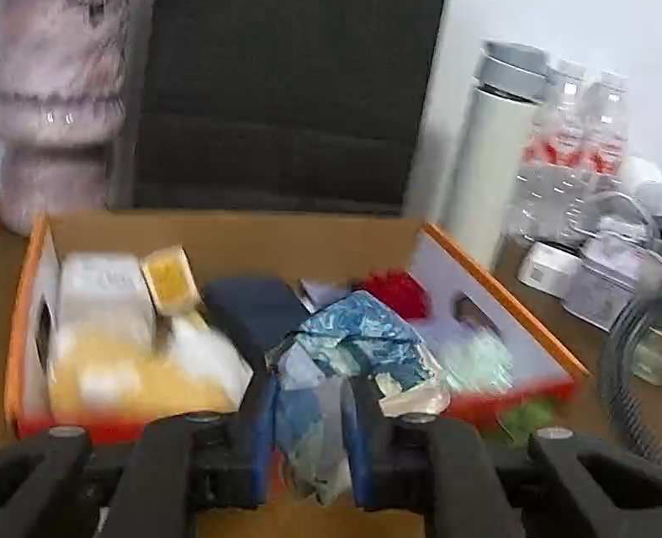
Quick one: depth of the spot at pixel column 505, row 195? I need it in cm.
Answer: around 56.9 cm
Judge whether the spot at pixel column 165, row 112 lies more than 20 cm away from the camera.
Answer: yes
Which is nearer to us in this shot, the spot at pixel column 48, row 103 or the spot at pixel column 205, row 469?
Answer: the spot at pixel column 205, row 469
closer one? the spot at pixel column 579, row 521 / the spot at pixel column 135, row 87
Answer: the spot at pixel column 579, row 521
What's the depth of the spot at pixel column 45, row 350 in this frame? I need it in cm.
Answer: around 34.8 cm
The spot at pixel column 579, row 521 to the spot at pixel column 165, row 112, how far? I need it in cm.
Answer: around 49.7 cm
The spot at pixel column 45, row 350 is how far from the spot at pixel column 48, row 103? I need it in cm.
Answer: around 22.7 cm
